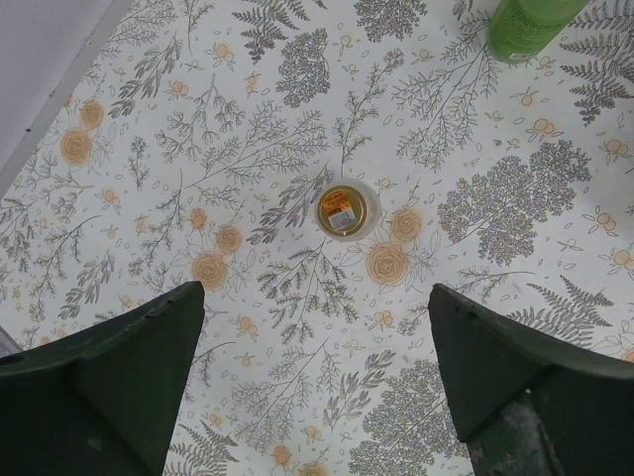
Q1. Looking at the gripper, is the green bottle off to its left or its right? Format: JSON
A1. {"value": "right"}

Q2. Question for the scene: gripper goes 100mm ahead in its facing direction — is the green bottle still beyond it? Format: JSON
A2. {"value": true}

